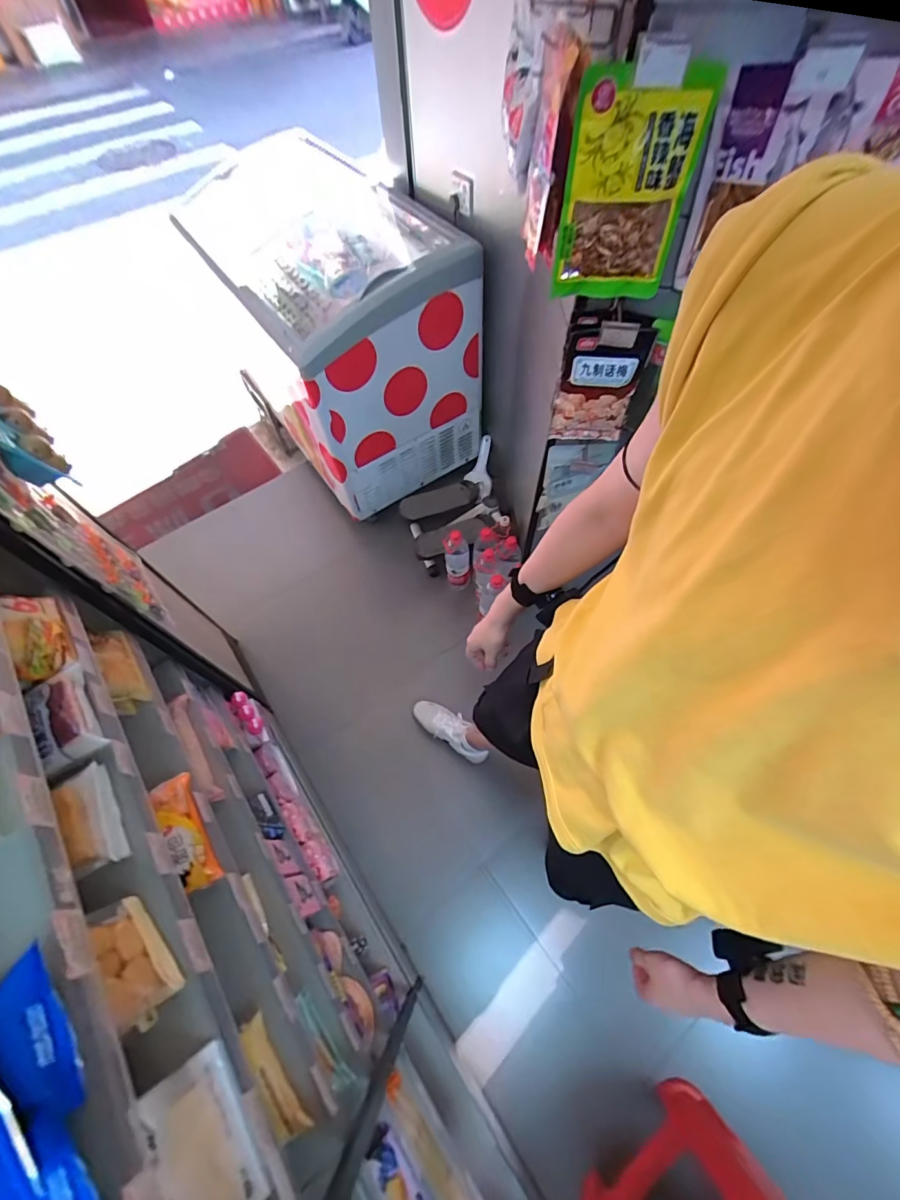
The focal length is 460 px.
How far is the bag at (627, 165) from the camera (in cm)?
69.3
